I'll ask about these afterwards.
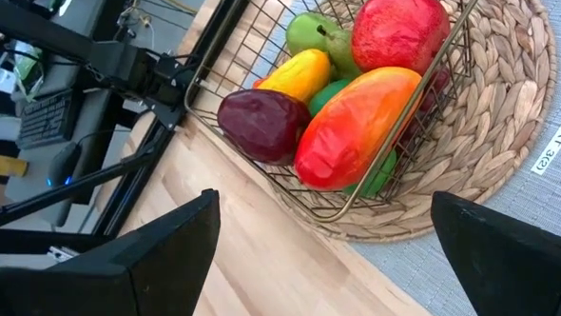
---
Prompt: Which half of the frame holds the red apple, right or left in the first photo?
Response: right

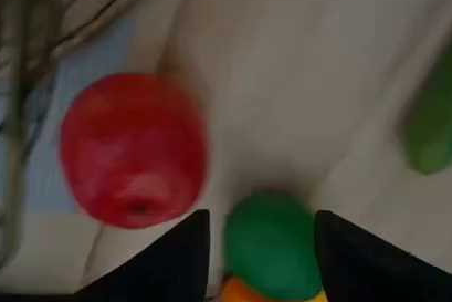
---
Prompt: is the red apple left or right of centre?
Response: left

